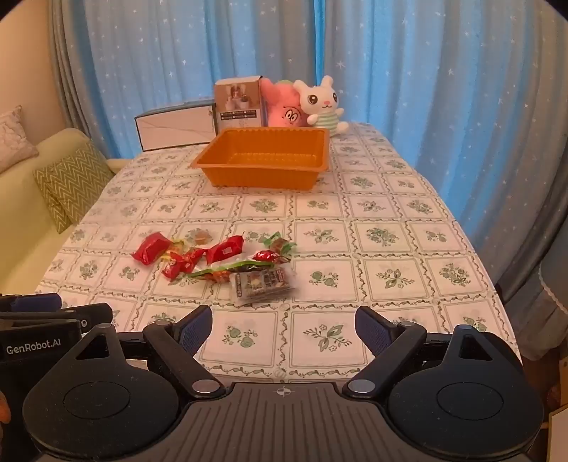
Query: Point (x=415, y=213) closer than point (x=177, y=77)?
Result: yes
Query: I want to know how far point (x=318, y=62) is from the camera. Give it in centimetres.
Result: roughly 76.7 centimeters
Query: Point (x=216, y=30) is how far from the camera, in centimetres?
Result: roughly 80.6 centimeters
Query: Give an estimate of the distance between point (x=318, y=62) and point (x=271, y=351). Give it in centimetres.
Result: roughly 91.4 centimeters
